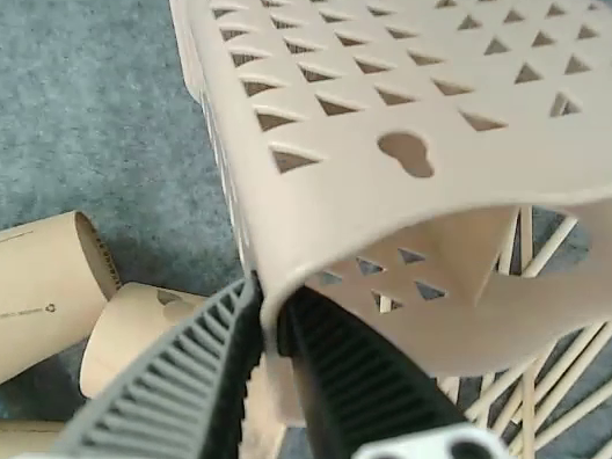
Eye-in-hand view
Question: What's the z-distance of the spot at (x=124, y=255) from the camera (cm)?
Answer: around 26.2 centimetres

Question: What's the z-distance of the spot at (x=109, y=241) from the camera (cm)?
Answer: around 26.1 centimetres

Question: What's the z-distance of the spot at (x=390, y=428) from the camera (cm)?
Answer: around 8.1 centimetres

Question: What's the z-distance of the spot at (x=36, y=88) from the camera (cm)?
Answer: around 26.2 centimetres

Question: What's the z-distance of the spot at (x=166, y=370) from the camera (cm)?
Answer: around 9.4 centimetres

